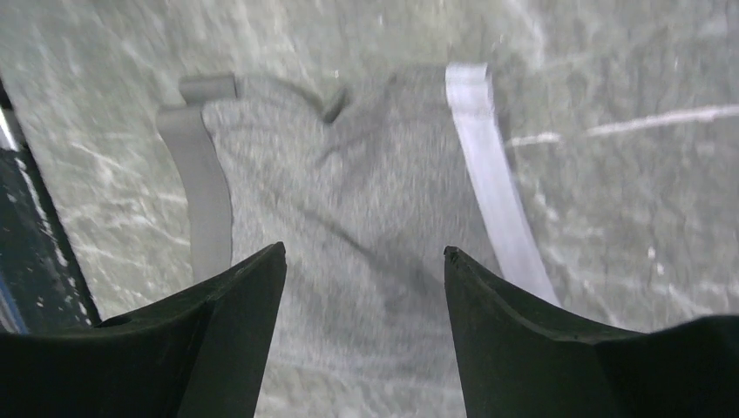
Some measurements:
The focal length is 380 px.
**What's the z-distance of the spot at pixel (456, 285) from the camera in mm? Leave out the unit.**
125

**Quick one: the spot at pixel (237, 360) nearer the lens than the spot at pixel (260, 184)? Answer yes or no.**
Yes.

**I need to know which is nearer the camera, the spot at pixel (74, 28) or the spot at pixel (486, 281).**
spot at pixel (486, 281)

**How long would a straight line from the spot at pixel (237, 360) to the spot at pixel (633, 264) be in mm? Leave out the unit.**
202

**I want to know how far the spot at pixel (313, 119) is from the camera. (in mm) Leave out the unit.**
200

